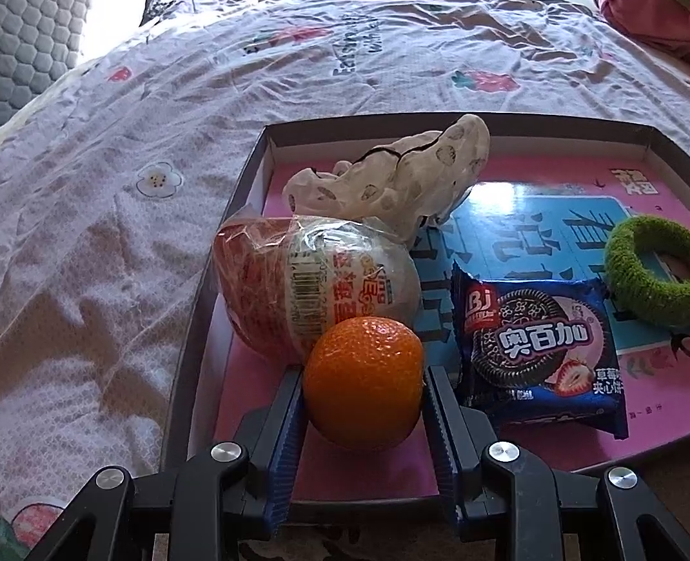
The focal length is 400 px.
How much distance separates the camera from the tray located at x=222, y=347? Round it.
=> Its depth is about 0.16 metres.
How much distance separates the camera from the spot at pixel x=262, y=347? Round it.
=> Its depth is about 0.13 metres.
How much distance separates the camera from the spot at pixel x=433, y=420? Round it.
=> Its depth is about 0.10 metres.
How much distance separates the camera from the spot at pixel x=416, y=73? Round it.
=> Its depth is about 0.36 metres.
How much distance separates the camera from the spot at pixel x=529, y=71? Round it.
=> Its depth is about 0.38 metres.
How much distance separates the camera from the spot at pixel x=456, y=239? Round it.
=> Its depth is about 0.20 metres.
camera to the spot at pixel x=309, y=28 distance pls
Round it.
=> About 0.48 metres.
Estimate, in the real 3D scene, the distance from the spot at pixel x=262, y=347 to the tray located at x=222, y=347. Round it.
=> I get 0.03 metres.
